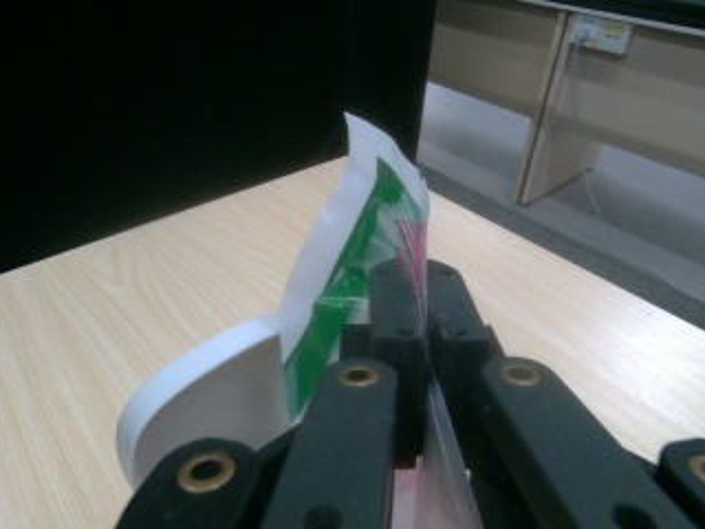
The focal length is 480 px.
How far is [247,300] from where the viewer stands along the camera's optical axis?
0.427m

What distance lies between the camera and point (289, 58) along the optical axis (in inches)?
42.81

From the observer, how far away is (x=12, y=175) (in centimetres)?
78.3

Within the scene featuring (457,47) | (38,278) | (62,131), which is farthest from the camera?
(457,47)

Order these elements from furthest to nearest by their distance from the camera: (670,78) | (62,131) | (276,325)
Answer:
(670,78)
(62,131)
(276,325)

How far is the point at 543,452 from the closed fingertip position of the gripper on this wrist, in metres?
0.061

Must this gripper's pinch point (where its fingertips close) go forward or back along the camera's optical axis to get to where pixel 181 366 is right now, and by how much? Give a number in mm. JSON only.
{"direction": "forward", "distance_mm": 25}

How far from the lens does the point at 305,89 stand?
1.166 meters

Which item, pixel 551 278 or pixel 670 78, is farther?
pixel 670 78

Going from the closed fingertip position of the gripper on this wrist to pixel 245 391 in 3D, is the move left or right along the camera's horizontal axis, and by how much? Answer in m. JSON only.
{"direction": "left", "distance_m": 0.045}

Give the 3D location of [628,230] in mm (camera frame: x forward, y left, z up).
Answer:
(1858, -1094, 135)

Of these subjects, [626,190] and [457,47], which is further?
[626,190]

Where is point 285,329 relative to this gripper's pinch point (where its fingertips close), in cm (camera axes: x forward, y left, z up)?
(3.0, 3.2, -1.3)

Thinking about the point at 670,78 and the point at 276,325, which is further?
the point at 670,78

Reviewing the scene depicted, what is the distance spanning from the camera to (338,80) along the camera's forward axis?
48.57 inches

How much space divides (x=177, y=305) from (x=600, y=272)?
5.237ft

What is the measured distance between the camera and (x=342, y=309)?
129 millimetres

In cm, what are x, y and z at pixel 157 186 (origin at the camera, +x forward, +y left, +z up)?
(98.8, 39.8, 16.0)

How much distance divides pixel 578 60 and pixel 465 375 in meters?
1.776

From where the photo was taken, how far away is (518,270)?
0.478m

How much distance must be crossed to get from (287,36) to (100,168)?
1.595ft

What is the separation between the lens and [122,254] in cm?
47.3

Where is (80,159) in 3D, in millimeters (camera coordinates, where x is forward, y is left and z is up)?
(848, 477, 184)

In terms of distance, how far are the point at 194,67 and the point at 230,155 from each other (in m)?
0.213

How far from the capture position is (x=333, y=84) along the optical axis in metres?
1.228

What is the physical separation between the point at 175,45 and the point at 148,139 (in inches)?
7.11

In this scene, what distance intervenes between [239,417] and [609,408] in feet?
0.982
